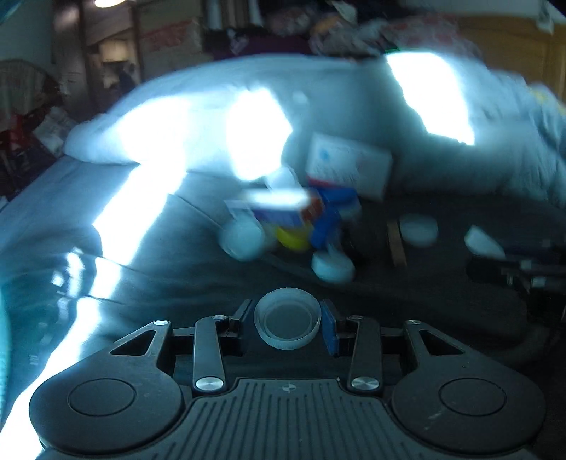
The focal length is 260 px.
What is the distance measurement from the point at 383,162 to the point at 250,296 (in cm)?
23.5

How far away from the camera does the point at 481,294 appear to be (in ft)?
0.602

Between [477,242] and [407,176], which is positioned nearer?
[477,242]

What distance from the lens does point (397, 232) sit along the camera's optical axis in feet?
0.831

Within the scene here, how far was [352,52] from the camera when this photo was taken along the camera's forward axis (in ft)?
3.912

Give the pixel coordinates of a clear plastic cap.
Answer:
(287, 323)

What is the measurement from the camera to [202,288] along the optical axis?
217 mm

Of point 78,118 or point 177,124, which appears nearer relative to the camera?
point 177,124

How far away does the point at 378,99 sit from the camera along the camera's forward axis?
325mm

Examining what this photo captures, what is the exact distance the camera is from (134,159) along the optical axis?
1.574 ft

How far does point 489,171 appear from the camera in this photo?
0.962 feet

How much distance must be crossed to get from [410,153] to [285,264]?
22.6 cm

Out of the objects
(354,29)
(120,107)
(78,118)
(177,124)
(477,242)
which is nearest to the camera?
(477,242)

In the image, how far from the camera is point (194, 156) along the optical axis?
41.7cm

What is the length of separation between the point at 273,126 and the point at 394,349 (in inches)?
13.88

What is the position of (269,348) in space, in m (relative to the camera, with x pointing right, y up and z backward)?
(-0.014, -0.073, -0.170)

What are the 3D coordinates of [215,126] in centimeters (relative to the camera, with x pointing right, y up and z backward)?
(-12.2, 18.9, -39.3)

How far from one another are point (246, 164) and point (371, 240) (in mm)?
225
